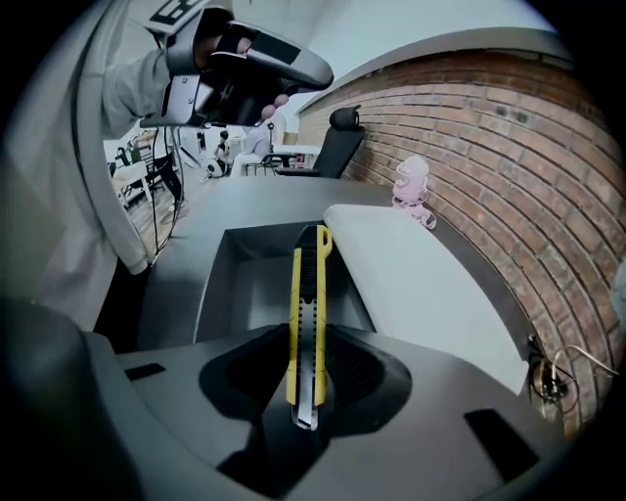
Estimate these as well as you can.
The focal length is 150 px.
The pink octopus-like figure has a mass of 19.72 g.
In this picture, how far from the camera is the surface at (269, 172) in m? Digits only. 2.851
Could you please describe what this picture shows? A yellow and black utility knife is held in front of the camera above a table with an open dark box, a white flat item and a pink octopus-like figure, beside a brick wall.
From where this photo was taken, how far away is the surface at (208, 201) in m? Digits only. 0.328
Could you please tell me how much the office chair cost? Sorry, the photo can't show its price.
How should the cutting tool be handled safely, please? Please hold it by its handle, keep clear of the blade, and retract the blade when it's not in use.
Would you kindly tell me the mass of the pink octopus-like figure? The pink octopus-like figure has a mass of 19.72 g.
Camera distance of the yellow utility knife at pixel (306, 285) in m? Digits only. 0.111
